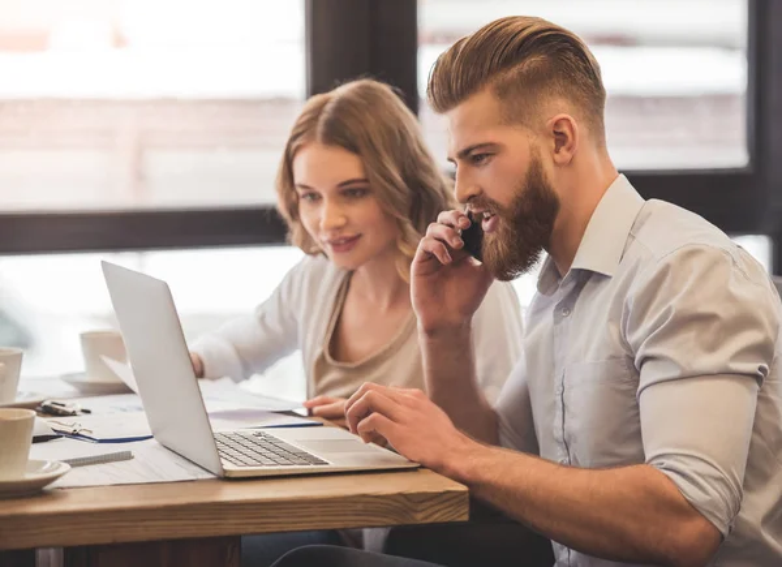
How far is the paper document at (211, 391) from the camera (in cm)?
293.7
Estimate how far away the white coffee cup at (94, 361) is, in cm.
307.4
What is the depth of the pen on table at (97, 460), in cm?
238.6
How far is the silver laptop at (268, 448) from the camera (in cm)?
241.0
